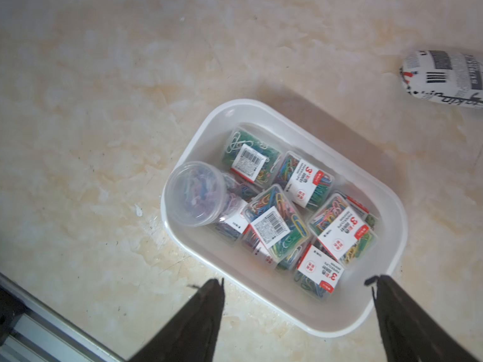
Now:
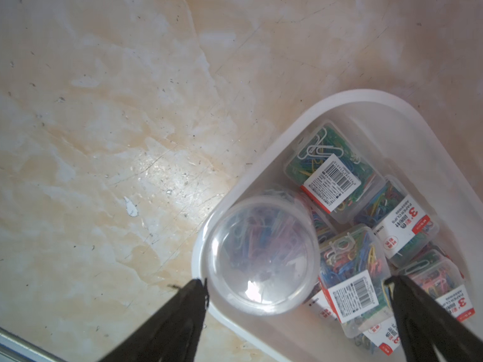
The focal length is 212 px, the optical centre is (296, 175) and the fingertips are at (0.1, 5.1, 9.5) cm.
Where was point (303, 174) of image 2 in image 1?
[231, 160]
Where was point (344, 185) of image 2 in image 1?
[256, 161]
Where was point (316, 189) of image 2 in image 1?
[240, 168]
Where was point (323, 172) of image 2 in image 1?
[241, 156]
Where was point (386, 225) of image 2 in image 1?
[293, 182]
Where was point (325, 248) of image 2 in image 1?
[250, 202]
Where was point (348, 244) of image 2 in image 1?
[263, 195]
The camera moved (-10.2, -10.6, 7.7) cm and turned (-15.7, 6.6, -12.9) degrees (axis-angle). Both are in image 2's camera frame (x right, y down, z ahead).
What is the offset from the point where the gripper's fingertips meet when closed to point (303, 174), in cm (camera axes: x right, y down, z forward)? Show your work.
Same point in image 1: (231, 160)
Lens distortion: small
Corrected for the turn = (231, 160) rotated by (15.7, -6.6, 12.9) degrees = (210, 78)
Disparity in y = 78 - 174 = -96 px
Pixels from centre = 78 - 175 = -97 px
Depth = (focal length · move down - pixels from centre · move ahead) / disparity = (212 · (-10.6) - (-97) · 7.7) / (-96) = (-2247.2 - (-746.9)) / (-96) = -1500.3 / (-96) = 15.6 cm
Right of the camera = (x - centre x) · depth / focal length = (303 - 296) · 15.6 / 212 = 0.5 cm
Down from the camera = (y - centre y) · depth / focal length = (174 - 175) · 15.6 / 212 = -0.1 cm
Offset = (right, down, depth) - fingertips = (0.5, -0.1, 15.6) - (0.1, 5.1, 9.5) = (0.4, -5.2, 6.1) cm
Would the fingertips close on that exact spot? no
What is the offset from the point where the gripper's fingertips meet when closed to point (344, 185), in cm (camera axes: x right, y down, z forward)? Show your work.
Same point in image 1: (256, 161)
Lens distortion: small
Corrected for the turn = (256, 161) rotated by (15.7, -6.6, 12.9) degrees = (238, 86)
Disparity in x = 238 - 344 = -106 px
Pixels from centre = 238 - 296 = -58 px
Depth = (focal length · move right - pixels from centre · move ahead) / disparity = (212 · (-10.2) - (-58) · 7.7) / (-106) = (-2162.4 - (-446.6)) / (-106) = -1715.8 / (-106) = 16.2 cm
Right of the camera = (x - centre x) · depth / focal length = (344 - 296) · 16.2 / 212 = 3.7 cm
Down from the camera = (y - centre y) · depth / focal length = (185 - 175) · 16.2 / 212 = 0.8 cm
Offset = (right, down, depth) - fingertips = (3.7, 0.8, 16.2) - (0.1, 5.1, 9.5) = (3.6, -4.3, 6.7) cm
Would the fingertips close on that exact spot? no
